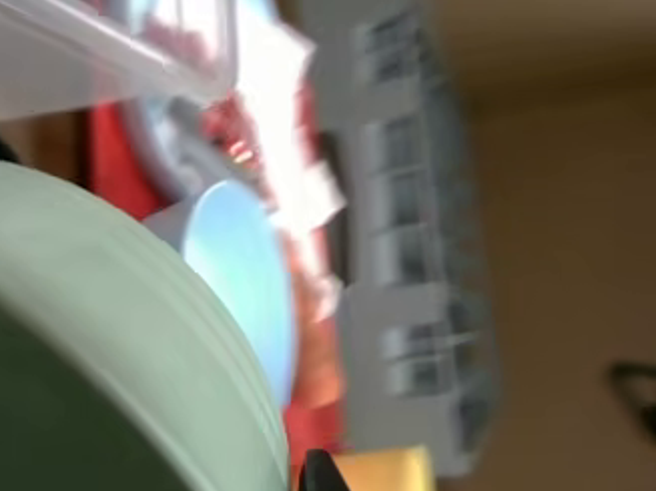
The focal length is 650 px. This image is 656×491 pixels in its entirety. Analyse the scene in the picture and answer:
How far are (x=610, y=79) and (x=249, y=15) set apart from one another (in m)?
0.747

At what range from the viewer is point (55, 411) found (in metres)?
0.109

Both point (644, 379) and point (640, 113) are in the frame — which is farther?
point (640, 113)

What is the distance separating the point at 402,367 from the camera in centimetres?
55.8

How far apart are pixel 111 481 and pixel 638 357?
101.1 cm

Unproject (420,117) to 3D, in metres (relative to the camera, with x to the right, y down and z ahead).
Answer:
(0.080, -0.113, 0.581)

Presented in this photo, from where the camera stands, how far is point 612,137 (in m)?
1.010

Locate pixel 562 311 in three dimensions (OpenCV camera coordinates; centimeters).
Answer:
(35.6, 10.1, 101.2)

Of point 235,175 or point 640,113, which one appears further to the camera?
point 640,113

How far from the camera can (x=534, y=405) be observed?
40.09 inches

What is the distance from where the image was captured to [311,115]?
57.8 centimetres

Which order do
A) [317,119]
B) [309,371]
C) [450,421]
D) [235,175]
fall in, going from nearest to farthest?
1. [235,175]
2. [309,371]
3. [450,421]
4. [317,119]

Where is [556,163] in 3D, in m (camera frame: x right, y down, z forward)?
(0.350, -0.127, 1.024)

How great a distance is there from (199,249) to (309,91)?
1.160 ft

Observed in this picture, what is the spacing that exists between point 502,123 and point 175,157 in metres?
0.828

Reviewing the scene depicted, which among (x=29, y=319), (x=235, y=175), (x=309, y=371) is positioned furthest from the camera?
(x=309, y=371)

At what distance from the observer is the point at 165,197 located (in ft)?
1.040

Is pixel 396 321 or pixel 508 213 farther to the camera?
pixel 508 213

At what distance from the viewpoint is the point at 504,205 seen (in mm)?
1037

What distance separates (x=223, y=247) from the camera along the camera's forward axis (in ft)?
0.999

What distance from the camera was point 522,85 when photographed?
0.968 metres

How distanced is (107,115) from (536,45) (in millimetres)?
699

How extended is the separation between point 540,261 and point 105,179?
33.69 inches
